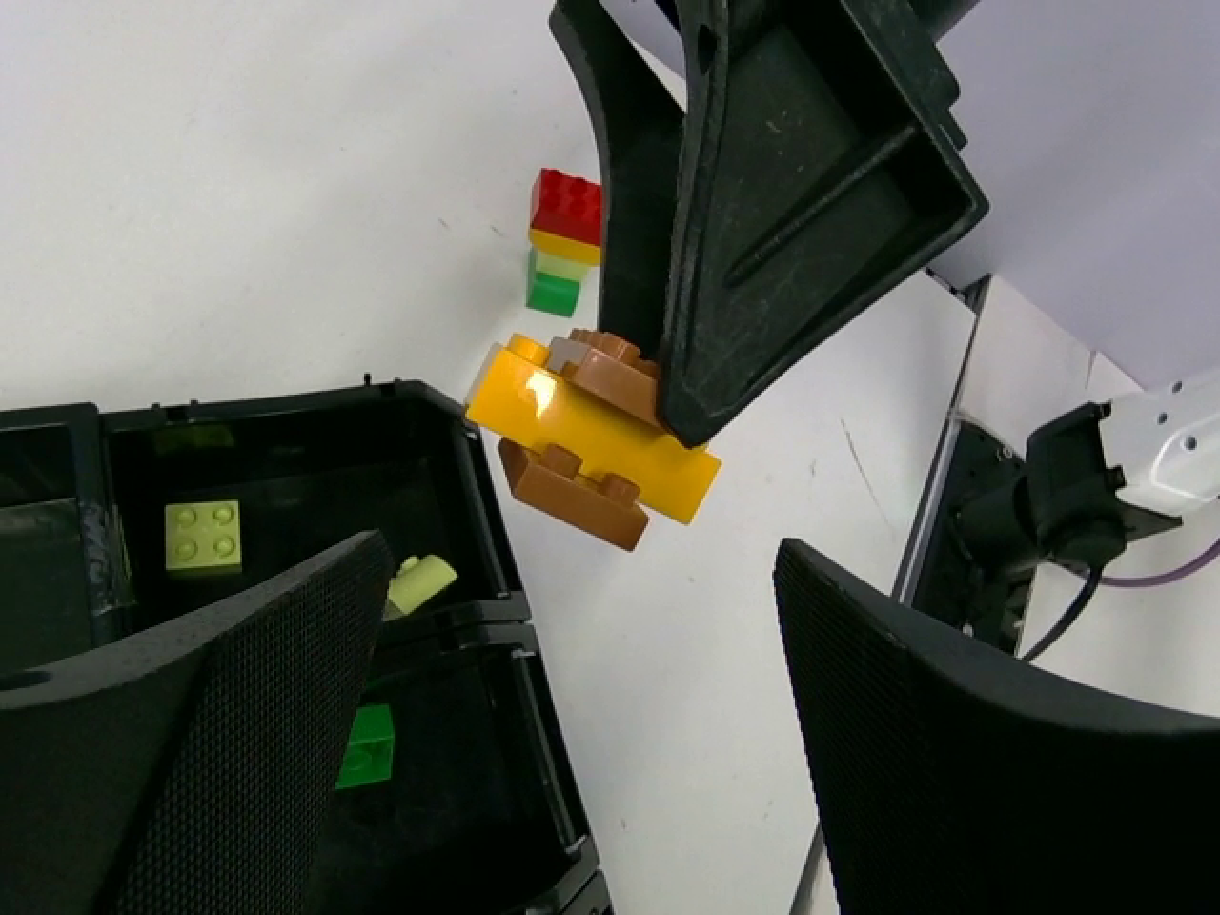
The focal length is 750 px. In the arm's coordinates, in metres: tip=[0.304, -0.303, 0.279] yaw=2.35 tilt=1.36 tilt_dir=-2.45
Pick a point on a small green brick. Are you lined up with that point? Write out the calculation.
Small green brick: pixel (370, 744)
Where the gripper would land if lowered straight down: (402, 713)
Gap right in the image ≈ -0.016 m
Gap up in the image ≈ -0.018 m
Image right, in the arm's axes = (cos(yaw), sin(yaw)) = (cos(2.35), sin(2.35)) = (-0.703, 0.711)
Image up, in the arm's axes = (-sin(yaw), cos(yaw)) = (-0.711, -0.703)
Move = gap right · image right + gap up · image up = -0.016 · (-0.703, 0.711) + (-0.018) · (-0.711, -0.703) = (0.024, 0.001) m
Target = tip + move = (0.304, -0.303) + (0.024, 0.001) = (0.328, -0.302) m
Distance to move = √(0.024² + 0.001²) = 0.024 m
Lined up (within 0.02 m)? 0.024 ≥ 0.02, so no
